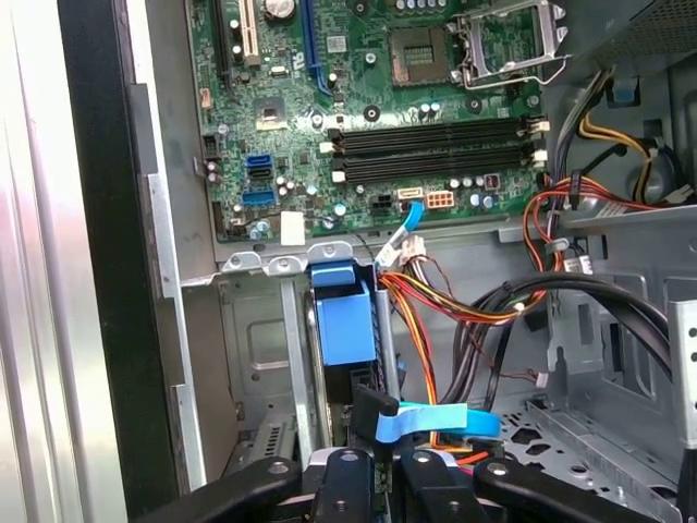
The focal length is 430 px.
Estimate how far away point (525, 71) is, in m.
0.30
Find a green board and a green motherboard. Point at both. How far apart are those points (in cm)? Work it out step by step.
Green board: at (352, 37), depth ≈ 30.6 cm
Green motherboard: at (340, 117), depth ≈ 30.5 cm
Offset in the image plane ≈ 5.8 cm
Depth offset = 30.6 - 30.5 = 0.1 cm
Total distance = sqrt(offset in the image plane^2 + depth offset^2) = sqrt(5.8^2 + 0.1^2) = 5.8 cm
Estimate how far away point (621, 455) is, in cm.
24.6
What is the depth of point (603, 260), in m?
0.27
